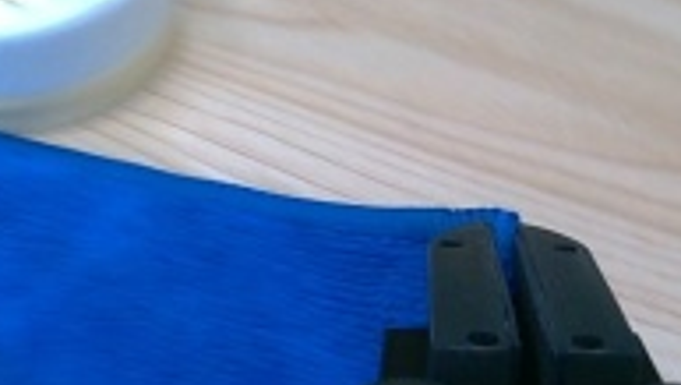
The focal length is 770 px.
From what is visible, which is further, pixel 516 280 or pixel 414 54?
pixel 414 54

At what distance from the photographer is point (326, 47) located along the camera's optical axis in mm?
202

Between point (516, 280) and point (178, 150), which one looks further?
point (178, 150)

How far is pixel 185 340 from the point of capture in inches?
5.25

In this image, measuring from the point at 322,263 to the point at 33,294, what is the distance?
55mm

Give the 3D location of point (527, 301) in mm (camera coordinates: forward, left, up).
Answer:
(90, -23, -13)

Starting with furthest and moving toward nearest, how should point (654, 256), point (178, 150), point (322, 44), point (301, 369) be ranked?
1. point (322, 44)
2. point (178, 150)
3. point (654, 256)
4. point (301, 369)

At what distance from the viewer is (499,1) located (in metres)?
0.212

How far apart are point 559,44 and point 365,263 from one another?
0.298ft

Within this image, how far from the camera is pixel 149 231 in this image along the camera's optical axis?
16.0 cm

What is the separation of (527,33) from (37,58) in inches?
4.61

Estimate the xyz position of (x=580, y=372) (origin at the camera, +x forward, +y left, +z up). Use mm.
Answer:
(74, -24, -18)

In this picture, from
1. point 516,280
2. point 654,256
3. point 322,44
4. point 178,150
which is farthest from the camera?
point 322,44

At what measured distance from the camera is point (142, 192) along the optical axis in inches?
6.58

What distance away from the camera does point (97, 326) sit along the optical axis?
0.484 ft

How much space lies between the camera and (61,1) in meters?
0.173

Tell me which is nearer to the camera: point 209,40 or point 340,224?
point 340,224

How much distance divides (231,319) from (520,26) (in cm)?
11.7

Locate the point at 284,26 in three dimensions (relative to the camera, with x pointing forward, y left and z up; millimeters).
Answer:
(208, 14, 43)

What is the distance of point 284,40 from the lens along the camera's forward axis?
0.671 feet

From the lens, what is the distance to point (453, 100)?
18.8 centimetres

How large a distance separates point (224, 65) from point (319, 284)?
78mm

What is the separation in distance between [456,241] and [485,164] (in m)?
0.067
